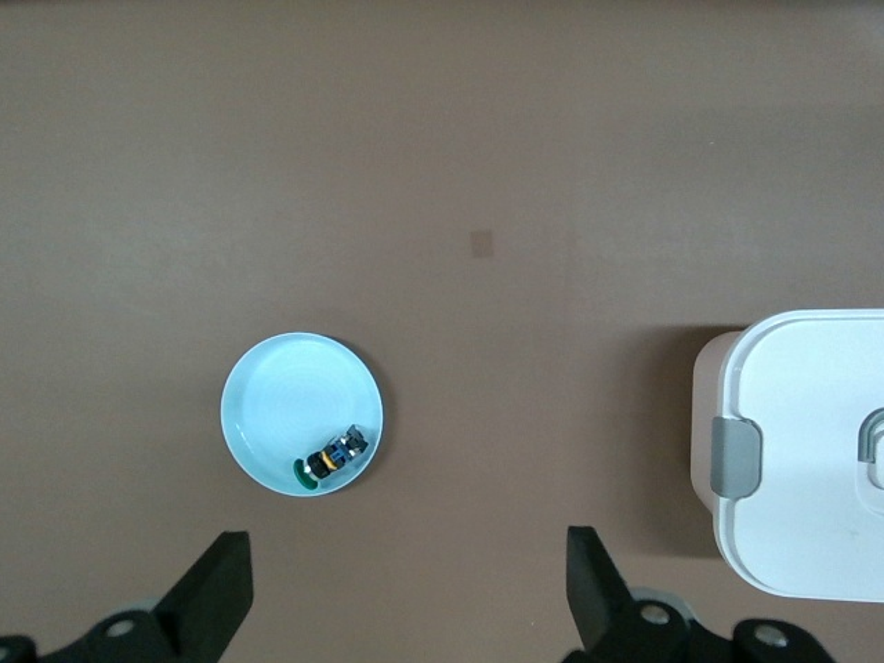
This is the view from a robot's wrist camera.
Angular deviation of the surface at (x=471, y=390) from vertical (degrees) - 90°
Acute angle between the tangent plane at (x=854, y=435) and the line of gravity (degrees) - 89°
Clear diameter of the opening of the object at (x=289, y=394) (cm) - 17.4 cm
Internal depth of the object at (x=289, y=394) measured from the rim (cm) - 1.7 cm
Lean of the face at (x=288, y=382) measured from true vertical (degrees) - 88°
